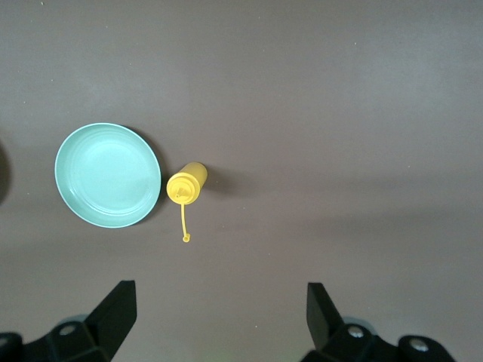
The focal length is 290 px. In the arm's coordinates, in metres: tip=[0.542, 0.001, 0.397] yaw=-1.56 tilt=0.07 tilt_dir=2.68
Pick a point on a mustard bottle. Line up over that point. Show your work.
Mustard bottle: pixel (187, 184)
Going straight down, the gripper lands at: (242, 176)
Gap right in the image ≈ -0.072 m
Gap up in the image ≈ 0.014 m (as if seen from straight overhead; perspective puts the point's pixel below the landing spot)
Image right, in the arm's axes = (cos(yaw), sin(yaw)) = (cos(-1.56), sin(-1.56)) = (0.011, -1.000)
Image up, in the arm's axes = (-sin(yaw), cos(yaw)) = (1.000, 0.011)
Move = gap right × image right + gap up × image up = -0.072 × (0.011, -1.000) + 0.014 × (1.000, 0.011) = (0.013, 0.072) m
New position = tip + move = (0.542, 0.001) + (0.013, 0.072) = (0.555, 0.073) m
Length of the move = √(0.013² + 0.072²) = 0.073 m
Lined up already (within 0.02 m)? 0.073 ≥ 0.02, so no
